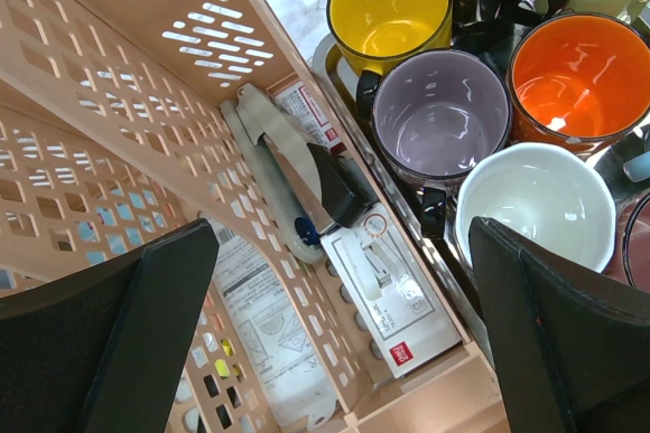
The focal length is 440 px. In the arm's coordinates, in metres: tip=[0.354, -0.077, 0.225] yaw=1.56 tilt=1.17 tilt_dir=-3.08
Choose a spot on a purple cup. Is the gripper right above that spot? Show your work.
Purple cup: pixel (442, 118)
Where the gripper would land: (393, 266)
Offset right in the image: about 0.041 m
Offset up in the image: about 0.118 m
Image right, in the arm's axes = (cos(yaw), sin(yaw)) = (cos(1.56), sin(1.56)) = (0.011, 1.000)
Image up, in the arm's axes = (-sin(yaw), cos(yaw)) = (-1.000, 0.011)
Move = offset right * image right + offset up * image up = 0.041 * (0.011, 1.000) + 0.118 * (-1.000, 0.011) = (-0.118, 0.042) m
New position = tip + move = (0.354, -0.077) + (-0.118, 0.042) = (0.236, -0.035) m
Length of the move = sqrt((-0.118)^2 + 0.042^2) = 0.125 m
Lined up (within 0.02 m)? 0.125 >= 0.02, so no
